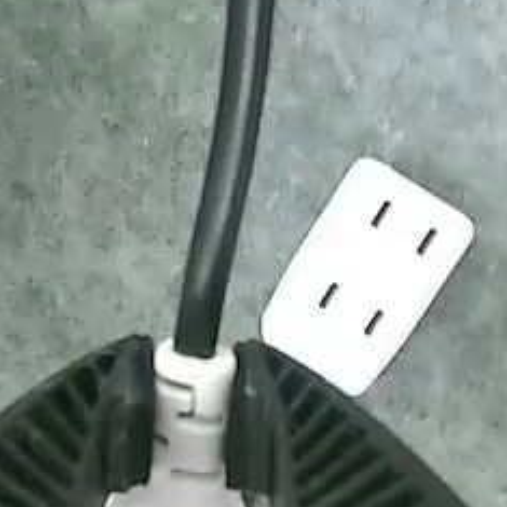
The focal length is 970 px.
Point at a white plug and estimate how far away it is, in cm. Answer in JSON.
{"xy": [385, 244], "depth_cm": 21.7}
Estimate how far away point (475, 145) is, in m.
0.239
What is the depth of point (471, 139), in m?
0.239
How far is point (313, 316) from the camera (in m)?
0.219
